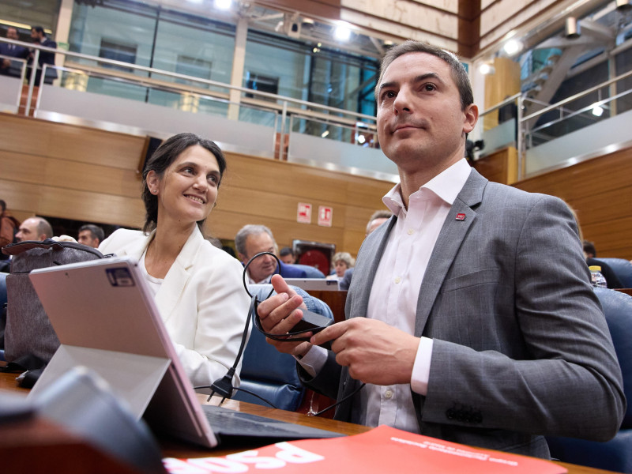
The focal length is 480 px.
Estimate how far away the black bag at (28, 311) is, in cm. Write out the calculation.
Opposite edges: (93, 247), (21, 383)
Real span ≈ 41.2 cm
Span in pixels = √((93 - 21)² + (383 - 247)²) = 154 px
Depth = focal length × real span / span in pixels = 480 × 41.2 / 154 = 128.4 cm
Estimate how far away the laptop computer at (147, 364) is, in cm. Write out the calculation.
Opposite edges: (30, 274), (336, 434)
Real span ≈ 43.5 cm
Span in pixels = √((336 - 30)² + (434 - 274)²) = 345 px
Depth = focal length × real span / span in pixels = 480 × 43.5 / 345 = 60.5 cm
